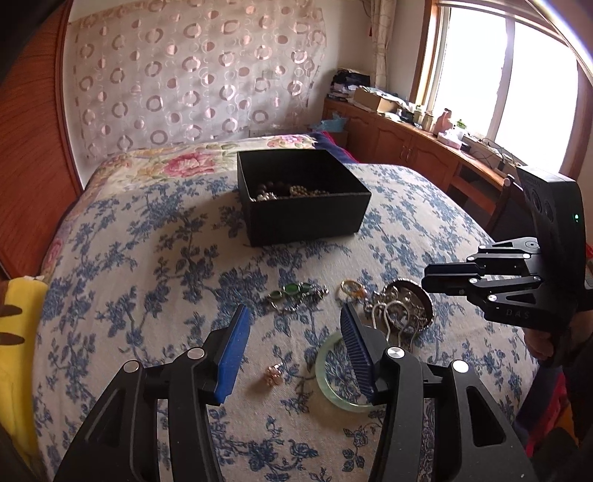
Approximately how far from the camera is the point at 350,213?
0.236m

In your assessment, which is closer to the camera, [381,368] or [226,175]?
[381,368]

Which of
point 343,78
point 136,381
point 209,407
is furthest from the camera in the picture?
point 343,78

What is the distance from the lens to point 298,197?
0.664 ft

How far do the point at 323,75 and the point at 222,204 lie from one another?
2.220 meters

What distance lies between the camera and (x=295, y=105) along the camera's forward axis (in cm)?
183.7

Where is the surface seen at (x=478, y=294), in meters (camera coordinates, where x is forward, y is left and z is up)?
(0.135, -0.144, -0.033)

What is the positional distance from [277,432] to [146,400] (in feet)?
0.331

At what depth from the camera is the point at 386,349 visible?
7.3 centimetres

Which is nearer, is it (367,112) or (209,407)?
(209,407)

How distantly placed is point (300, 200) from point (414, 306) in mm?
145

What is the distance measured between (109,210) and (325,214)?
1.026ft

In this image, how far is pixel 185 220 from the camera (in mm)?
252

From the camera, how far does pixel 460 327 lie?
184 millimetres

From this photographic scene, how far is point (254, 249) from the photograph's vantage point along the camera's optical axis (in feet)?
0.754

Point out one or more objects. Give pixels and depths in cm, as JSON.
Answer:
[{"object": "blue-flowered bedspread", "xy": [155, 259], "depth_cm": 20.4}]

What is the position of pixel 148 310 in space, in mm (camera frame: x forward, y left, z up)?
(164, 129, -50)

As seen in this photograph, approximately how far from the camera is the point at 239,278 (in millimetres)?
202
